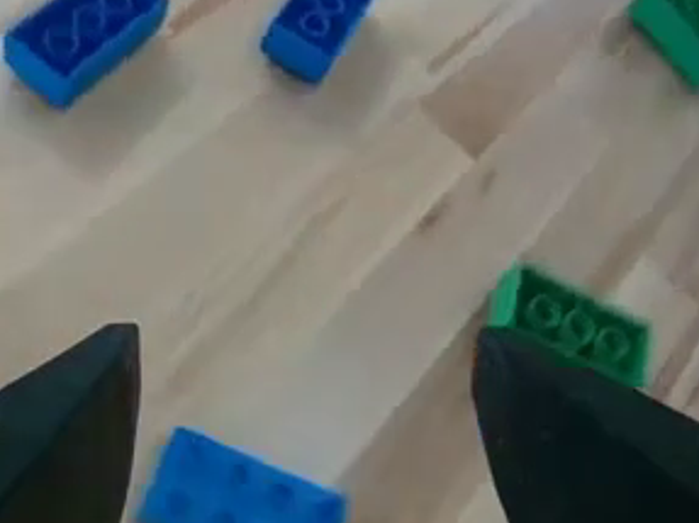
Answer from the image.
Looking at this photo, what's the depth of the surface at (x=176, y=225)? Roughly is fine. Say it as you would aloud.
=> twelve inches
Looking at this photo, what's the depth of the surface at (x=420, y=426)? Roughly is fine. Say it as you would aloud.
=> thirteen inches
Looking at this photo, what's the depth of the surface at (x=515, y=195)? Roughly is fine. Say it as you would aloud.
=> fifteen inches
